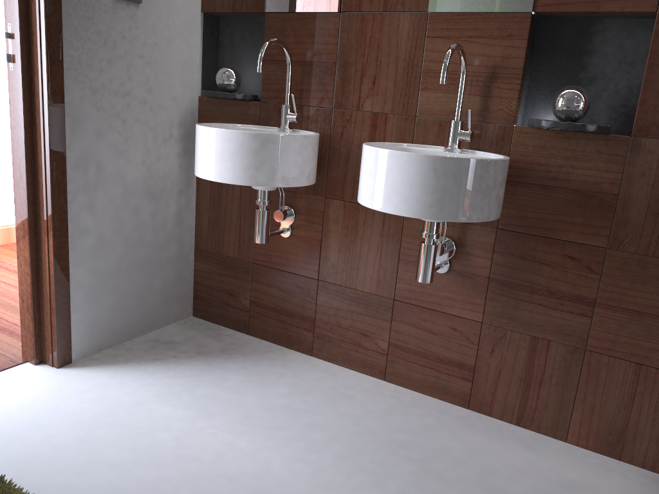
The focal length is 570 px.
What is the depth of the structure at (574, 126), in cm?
164.0
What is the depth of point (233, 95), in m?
2.222
